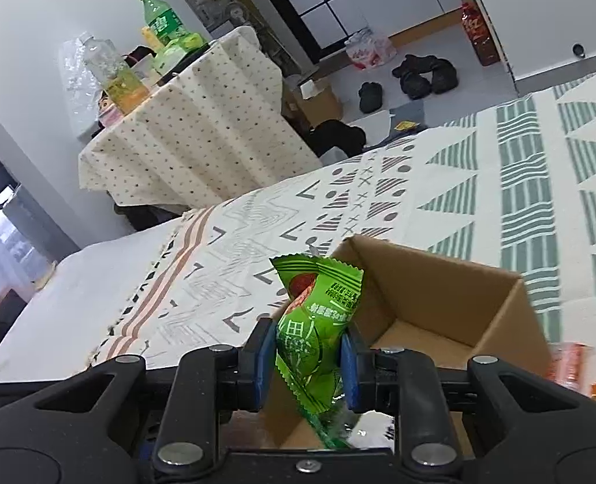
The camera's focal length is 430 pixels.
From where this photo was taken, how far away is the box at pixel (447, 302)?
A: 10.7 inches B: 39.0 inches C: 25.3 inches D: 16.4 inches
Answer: A
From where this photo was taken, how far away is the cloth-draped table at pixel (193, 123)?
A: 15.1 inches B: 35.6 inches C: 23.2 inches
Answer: B
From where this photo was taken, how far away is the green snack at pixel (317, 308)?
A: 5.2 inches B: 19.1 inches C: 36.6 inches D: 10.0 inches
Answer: A
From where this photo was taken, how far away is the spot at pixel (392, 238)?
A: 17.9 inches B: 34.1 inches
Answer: A
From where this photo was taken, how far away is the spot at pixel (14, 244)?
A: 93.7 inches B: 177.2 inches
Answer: A
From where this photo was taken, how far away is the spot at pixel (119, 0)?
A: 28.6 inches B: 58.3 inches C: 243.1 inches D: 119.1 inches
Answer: B
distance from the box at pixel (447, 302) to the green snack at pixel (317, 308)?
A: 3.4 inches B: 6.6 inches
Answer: B
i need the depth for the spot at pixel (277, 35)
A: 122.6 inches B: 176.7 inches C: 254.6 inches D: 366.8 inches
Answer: A
